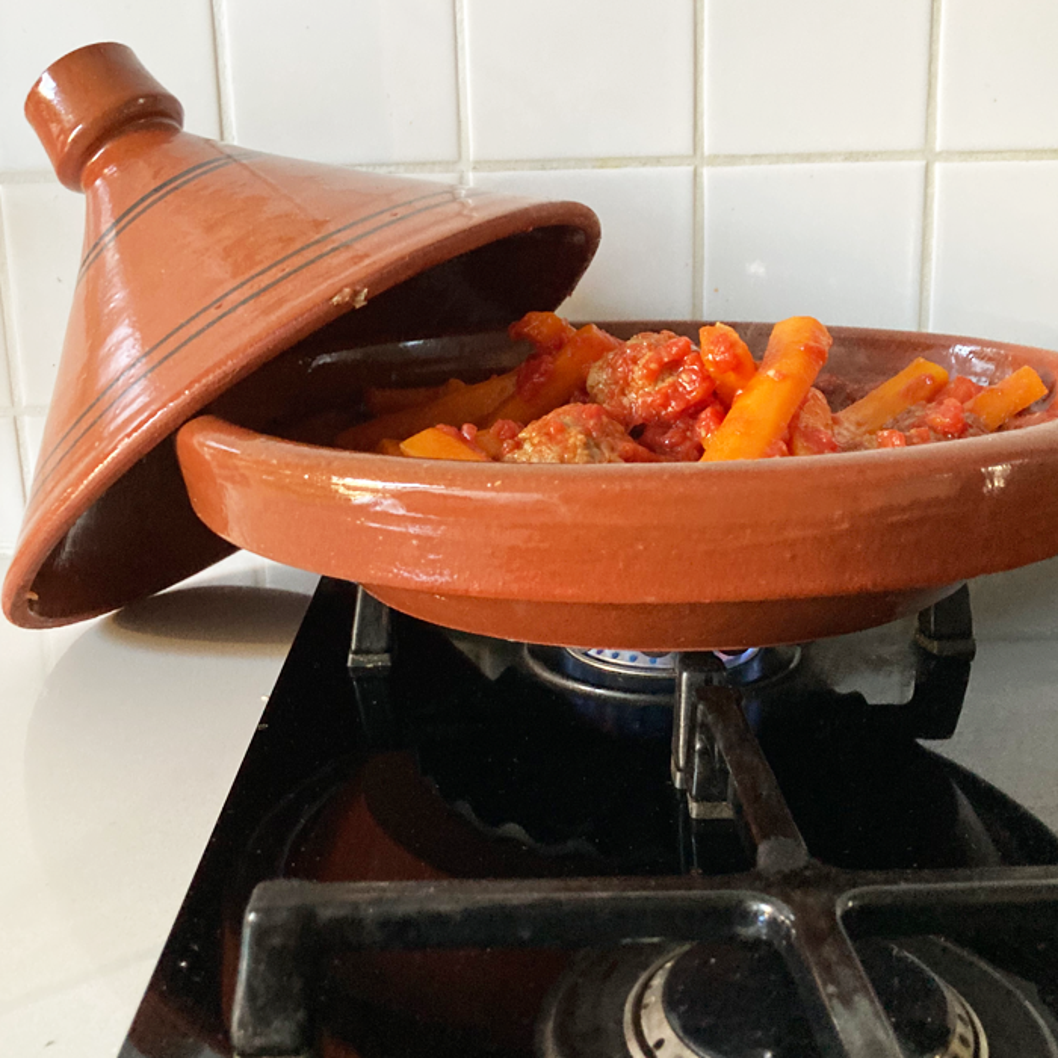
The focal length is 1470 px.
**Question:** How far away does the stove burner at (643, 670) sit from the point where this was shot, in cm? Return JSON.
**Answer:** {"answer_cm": 47.9}

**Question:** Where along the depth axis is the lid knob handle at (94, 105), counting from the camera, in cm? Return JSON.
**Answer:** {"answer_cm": 48.0}

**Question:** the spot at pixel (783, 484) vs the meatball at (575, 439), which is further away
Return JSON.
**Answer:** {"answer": "meatball at (575, 439)"}

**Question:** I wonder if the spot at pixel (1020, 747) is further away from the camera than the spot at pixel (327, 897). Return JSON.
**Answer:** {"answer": true}

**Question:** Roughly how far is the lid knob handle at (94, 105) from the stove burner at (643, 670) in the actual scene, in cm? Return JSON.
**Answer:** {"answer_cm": 25.7}

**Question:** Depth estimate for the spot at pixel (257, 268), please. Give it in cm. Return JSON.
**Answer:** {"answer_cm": 40.5}

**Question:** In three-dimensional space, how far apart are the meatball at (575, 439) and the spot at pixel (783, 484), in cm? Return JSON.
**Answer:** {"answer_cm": 9.2}

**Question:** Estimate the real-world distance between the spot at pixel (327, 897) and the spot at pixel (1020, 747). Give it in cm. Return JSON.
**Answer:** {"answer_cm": 21.5}

